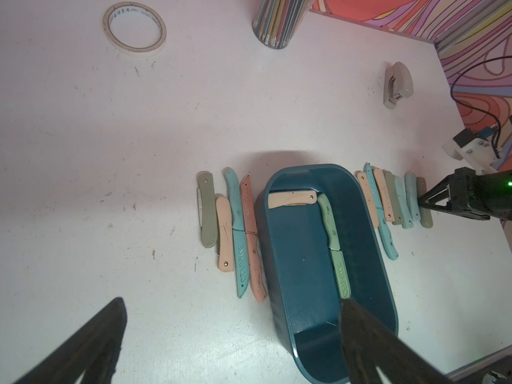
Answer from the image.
**Question:** What would it take, sideways and vertically, for the arm to point at the tape roll (metres)?
**Answer:** Left 0.139 metres, up 0.116 metres.

**Question:** Work out how far left or right the green knife is from the claw. (Unit: metres)
**Answer:** Right 0.164 metres.

**Question:** i need the depth for the tape roll
(Unit: metres)
**Answer:** Around 0.329 metres.

